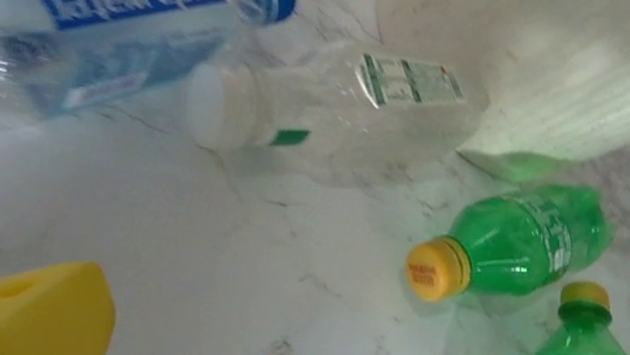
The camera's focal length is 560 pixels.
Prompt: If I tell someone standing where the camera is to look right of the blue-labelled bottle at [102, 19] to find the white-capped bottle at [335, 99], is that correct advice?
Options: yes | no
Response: yes

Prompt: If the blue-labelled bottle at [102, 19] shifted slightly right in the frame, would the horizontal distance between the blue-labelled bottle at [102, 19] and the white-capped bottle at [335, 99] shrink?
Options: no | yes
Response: yes

